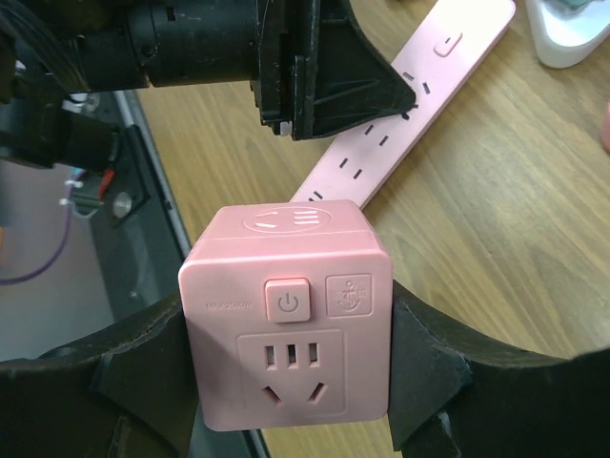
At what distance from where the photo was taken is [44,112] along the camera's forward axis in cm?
36.2

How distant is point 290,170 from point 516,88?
0.18 metres

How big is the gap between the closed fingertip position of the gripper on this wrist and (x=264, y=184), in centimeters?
20.5

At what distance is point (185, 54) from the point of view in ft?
0.59

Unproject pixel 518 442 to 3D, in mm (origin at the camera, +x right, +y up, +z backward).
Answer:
(29, -29, -52)

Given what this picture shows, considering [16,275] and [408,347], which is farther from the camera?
[16,275]

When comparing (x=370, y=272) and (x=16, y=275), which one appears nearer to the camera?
(x=370, y=272)

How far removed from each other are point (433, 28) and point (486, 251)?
0.15m

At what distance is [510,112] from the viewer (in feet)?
0.79

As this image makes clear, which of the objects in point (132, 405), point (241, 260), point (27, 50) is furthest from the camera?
point (27, 50)

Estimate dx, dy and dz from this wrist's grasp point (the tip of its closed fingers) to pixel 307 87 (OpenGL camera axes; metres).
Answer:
(0.005, 0.094, -0.045)

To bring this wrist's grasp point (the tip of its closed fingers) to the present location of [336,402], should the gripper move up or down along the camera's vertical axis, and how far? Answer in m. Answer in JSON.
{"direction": "down", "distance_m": 0.031}

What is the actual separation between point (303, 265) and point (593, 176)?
0.20 metres

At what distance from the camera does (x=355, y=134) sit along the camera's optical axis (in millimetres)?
264

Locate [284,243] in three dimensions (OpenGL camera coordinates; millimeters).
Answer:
(-6, -3, -109)

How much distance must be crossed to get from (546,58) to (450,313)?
0.540 ft

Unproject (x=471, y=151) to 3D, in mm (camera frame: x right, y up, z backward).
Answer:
(110, 54, -250)

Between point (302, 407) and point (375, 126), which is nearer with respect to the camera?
point (302, 407)

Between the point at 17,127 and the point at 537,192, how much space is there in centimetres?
43.1

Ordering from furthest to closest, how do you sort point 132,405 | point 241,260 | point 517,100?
1. point 517,100
2. point 241,260
3. point 132,405

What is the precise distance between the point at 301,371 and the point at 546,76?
0.778 feet

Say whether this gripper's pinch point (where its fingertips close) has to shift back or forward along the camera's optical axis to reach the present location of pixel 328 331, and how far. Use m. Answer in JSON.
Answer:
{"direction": "back", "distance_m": 0.045}

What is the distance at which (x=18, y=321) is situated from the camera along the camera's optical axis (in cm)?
47.4

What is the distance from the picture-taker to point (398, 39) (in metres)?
0.29

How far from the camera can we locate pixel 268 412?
0.11 meters

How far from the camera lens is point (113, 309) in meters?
0.44

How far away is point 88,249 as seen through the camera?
481mm
